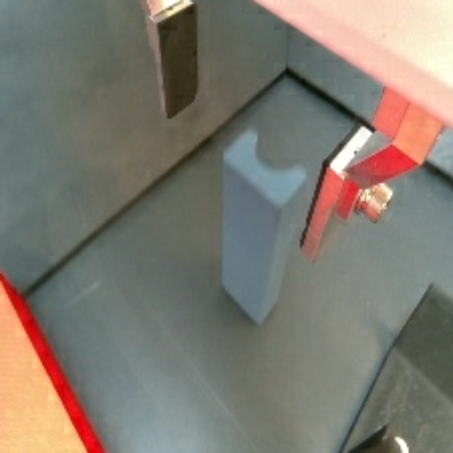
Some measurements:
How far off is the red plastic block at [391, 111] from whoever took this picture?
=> 3.6 inches
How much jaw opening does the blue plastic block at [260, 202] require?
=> 1.8 inches
